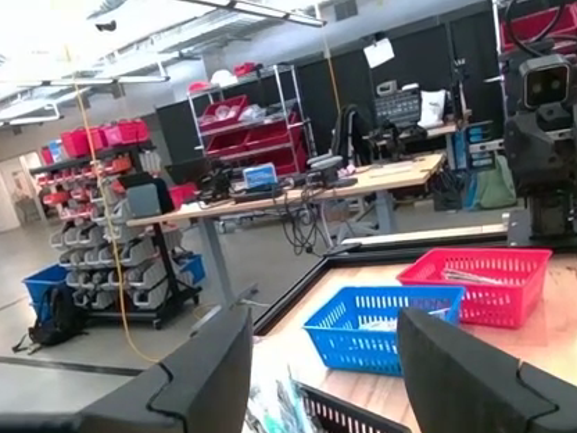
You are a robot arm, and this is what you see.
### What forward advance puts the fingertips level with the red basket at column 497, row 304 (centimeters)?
34 cm

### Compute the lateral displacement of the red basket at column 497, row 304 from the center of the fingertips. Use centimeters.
Right by 22 cm

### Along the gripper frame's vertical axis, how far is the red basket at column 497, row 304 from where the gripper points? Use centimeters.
Down by 16 cm

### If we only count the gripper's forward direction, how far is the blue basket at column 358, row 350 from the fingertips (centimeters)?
31 cm

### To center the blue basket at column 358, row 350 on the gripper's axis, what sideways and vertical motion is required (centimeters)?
Right by 6 cm, down by 20 cm

